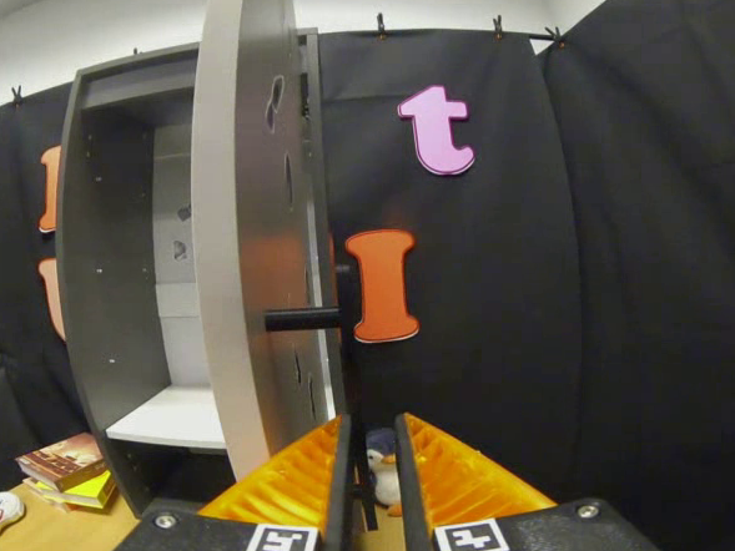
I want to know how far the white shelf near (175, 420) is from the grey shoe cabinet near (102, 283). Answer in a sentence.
The white shelf near (175, 420) and the grey shoe cabinet near (102, 283) sit about 26.9 cm from each other.
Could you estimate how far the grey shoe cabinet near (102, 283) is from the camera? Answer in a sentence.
The grey shoe cabinet near (102, 283) has a depth from the camera of 54.6 cm.
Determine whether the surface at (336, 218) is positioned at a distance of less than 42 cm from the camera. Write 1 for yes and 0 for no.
0
